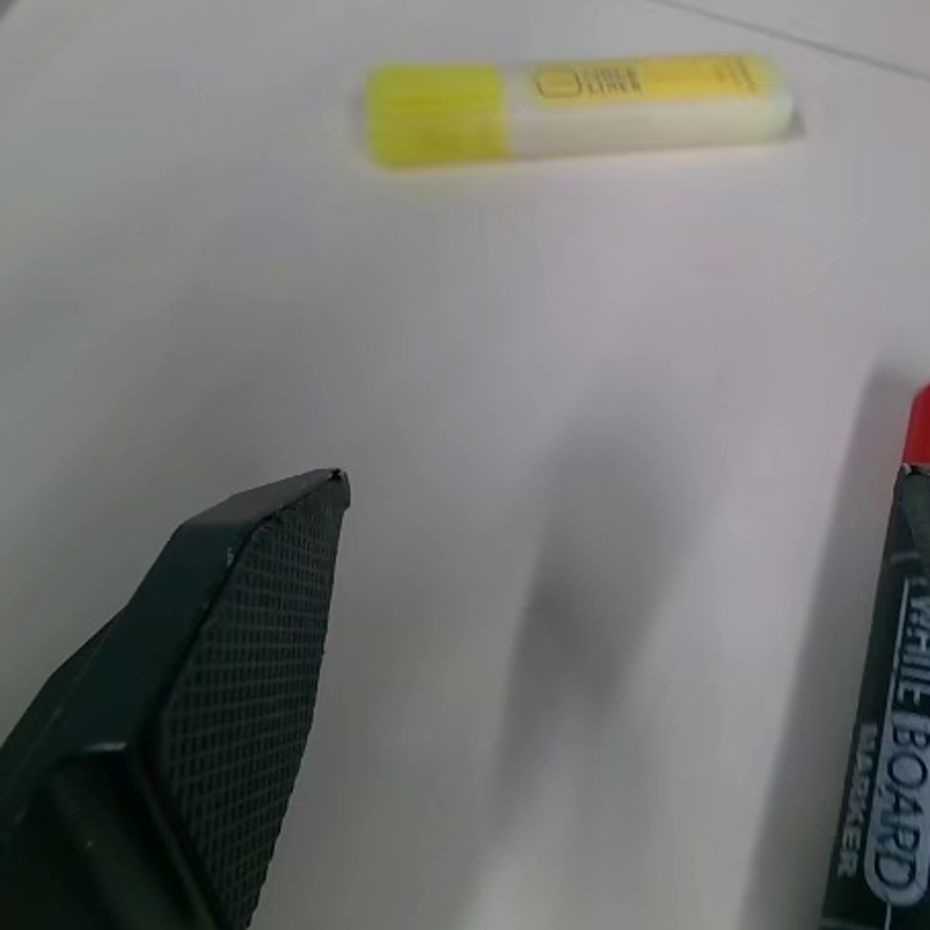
<question>Report the depth value at the yellow highlighter.</question>
<answer>About 19.5 cm</answer>
<question>Measure the straight-line distance from the yellow highlighter at (443, 113) to the red marker at (898, 873).</question>
<answer>About 18.0 cm</answer>
<question>Before the grasp: does the yellow highlighter fit within a 5 cm grip aperture? (Y/N)</question>
<answer>Y</answer>
<question>How big is the yellow highlighter along its longest side?</question>
<answer>About 11.0 cm</answer>
